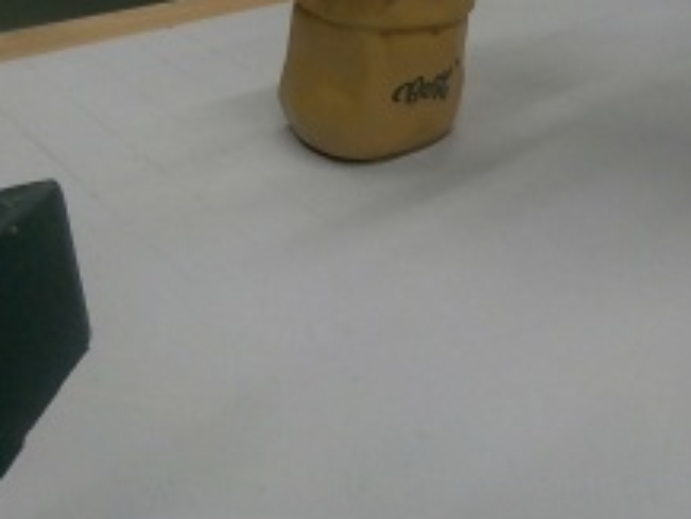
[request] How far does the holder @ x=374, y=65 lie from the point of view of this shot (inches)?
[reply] 11 inches.
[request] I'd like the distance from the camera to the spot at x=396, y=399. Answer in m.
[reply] 0.20 metres.
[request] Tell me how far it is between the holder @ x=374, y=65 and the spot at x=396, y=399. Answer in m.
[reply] 0.14 metres.
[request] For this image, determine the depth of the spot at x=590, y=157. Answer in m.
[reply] 0.32 metres.
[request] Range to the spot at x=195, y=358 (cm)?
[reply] 21 centimetres.
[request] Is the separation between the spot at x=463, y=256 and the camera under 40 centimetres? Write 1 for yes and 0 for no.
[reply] 1
